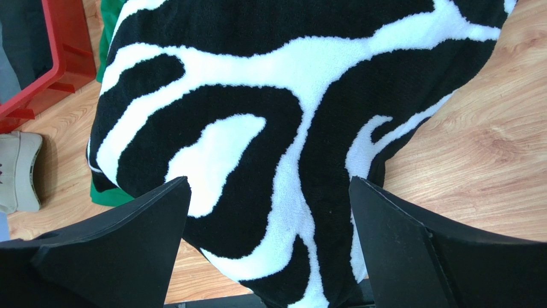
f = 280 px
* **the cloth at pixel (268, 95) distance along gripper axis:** 85 mm.
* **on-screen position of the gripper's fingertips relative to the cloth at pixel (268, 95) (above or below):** Below.
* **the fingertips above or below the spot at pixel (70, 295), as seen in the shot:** Above.
